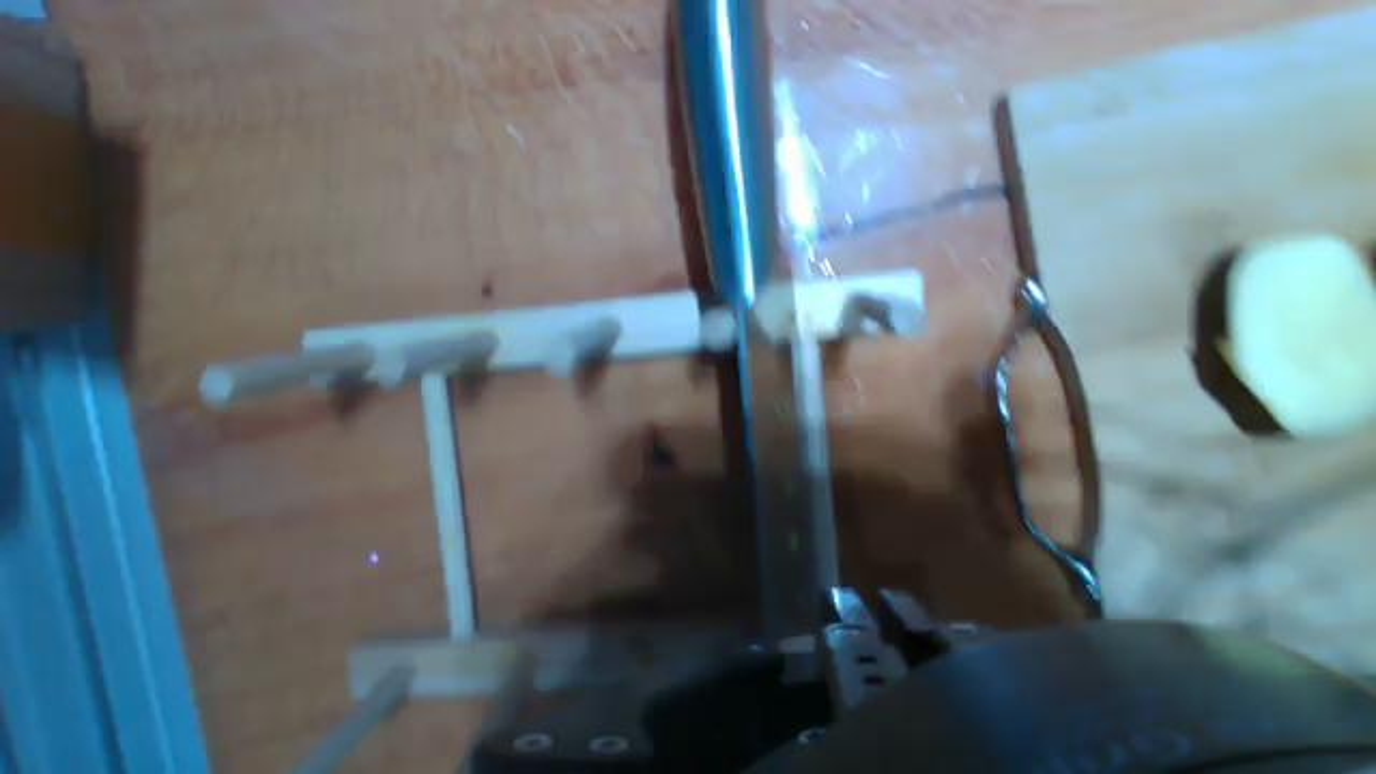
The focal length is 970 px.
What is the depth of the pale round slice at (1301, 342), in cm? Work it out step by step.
Physical size ≈ 7.0 cm
Edges: (1301, 235), (1301, 435)
Apparent size = 435 - 235 = 200 px
Distance = focal length · physical size / apparent size = 970 · 7.0 / 200 = 34.0 cm
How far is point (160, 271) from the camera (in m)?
0.406
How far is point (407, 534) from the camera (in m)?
0.411
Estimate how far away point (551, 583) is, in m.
0.408
